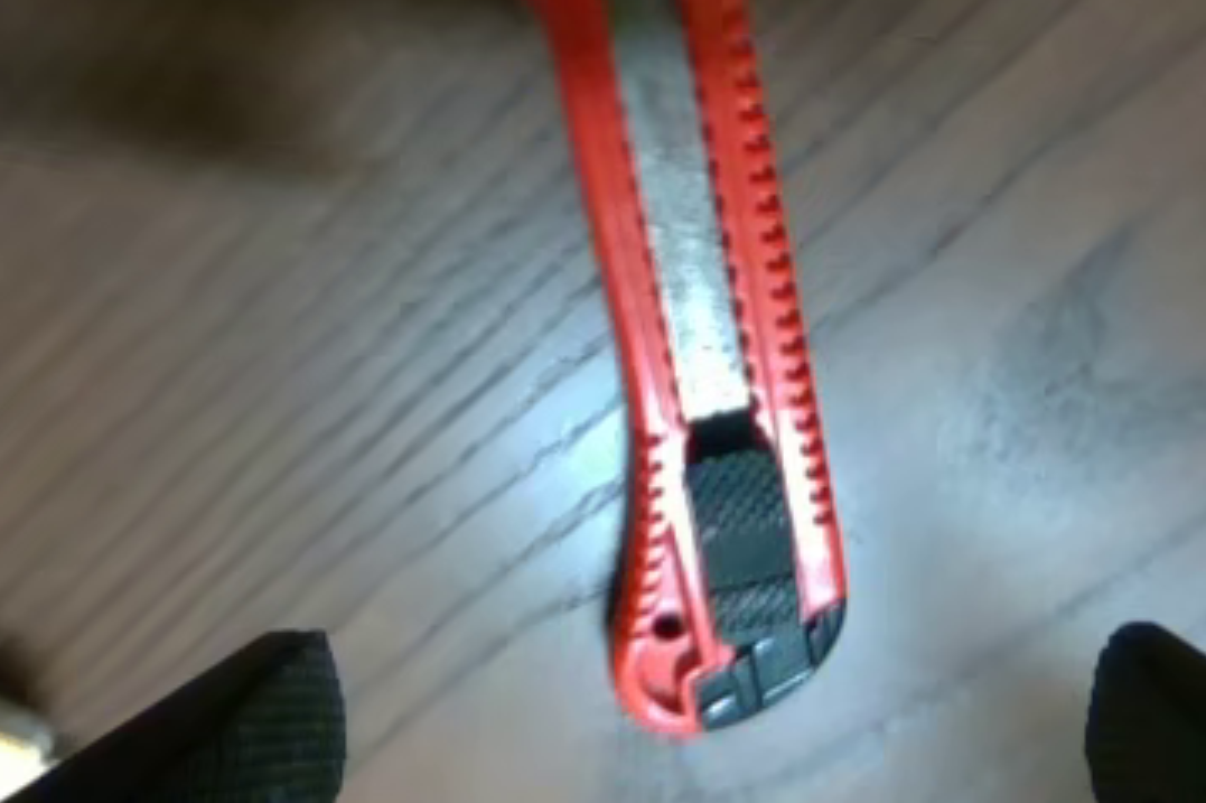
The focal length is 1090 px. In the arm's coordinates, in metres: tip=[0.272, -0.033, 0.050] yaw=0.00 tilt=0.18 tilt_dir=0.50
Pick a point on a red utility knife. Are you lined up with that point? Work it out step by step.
Red utility knife: pixel (727, 623)
Spot straight below the gripper: (648, 431)
Offset right in the image ≈ 0.011 m
Offset up in the image ≈ -0.032 m
Image right, in the arm's axes = (cos(yaw), sin(yaw)) = (cos(0.00), sin(0.00)) = (1.000, 0.000)
Image up, in the arm's axes = (-sin(yaw), cos(yaw)) = (0.000, 1.000)
Move = offset right * image right + offset up * image up = 0.011 * (1.000, 0.000) + (-0.032) * (0.000, 1.000) = (0.011, -0.032) m
New position = tip + move = (0.272, -0.033) + (0.011, -0.032) = (0.283, -0.065) m
Length of the move = sqrt(0.011^2 + (-0.032)^2) = 0.034 m
Lined up (within 0.02 m)? 0.034 >= 0.02, so no
